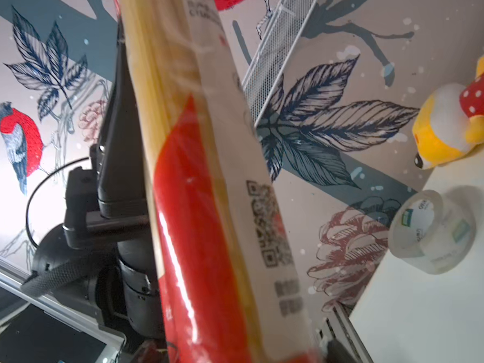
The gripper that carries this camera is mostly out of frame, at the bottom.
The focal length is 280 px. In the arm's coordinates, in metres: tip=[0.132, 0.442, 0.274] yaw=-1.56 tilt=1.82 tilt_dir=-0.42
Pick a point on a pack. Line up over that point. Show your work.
Pack: pixel (203, 230)
Spot straight below the gripper: below the picture
Error right in the picture ≈ 0.032 m
Error up in the picture ≈ -0.029 m (as if seen from straight overhead; perspective puts the point's pixel above the landing spot)
Picture right, in the arm's axes = (cos(yaw), sin(yaw)) = (cos(-1.56), sin(-1.56)) = (0.011, -1.000)
Picture up, in the arm's axes = (-sin(yaw), cos(yaw)) = (1.000, 0.011)
Move = error right * picture right + error up * picture up = 0.032 * (0.011, -1.000) + (-0.029) * (1.000, 0.011) = (-0.029, -0.032) m
Goal = tip + move = (0.132, 0.442) + (-0.029, -0.032) = (0.103, 0.410) m
Length of the move = sqrt((-0.029)^2 + (-0.032)^2) = 0.043 m
Lined up already (within 0.02 m)? 0.043 >= 0.02, so no
